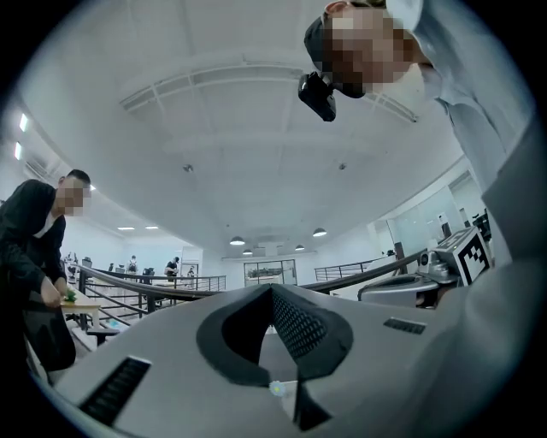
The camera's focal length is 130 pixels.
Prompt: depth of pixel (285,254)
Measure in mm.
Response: Approximately 6957 mm.

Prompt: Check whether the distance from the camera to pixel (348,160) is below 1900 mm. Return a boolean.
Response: False

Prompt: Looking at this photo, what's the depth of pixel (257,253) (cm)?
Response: Approximately 705.6 cm.

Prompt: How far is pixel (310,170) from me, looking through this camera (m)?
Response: Approximately 3.391 m.

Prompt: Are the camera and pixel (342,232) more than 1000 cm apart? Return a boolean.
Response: False

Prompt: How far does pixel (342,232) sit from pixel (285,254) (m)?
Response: Approximately 3.237 m.

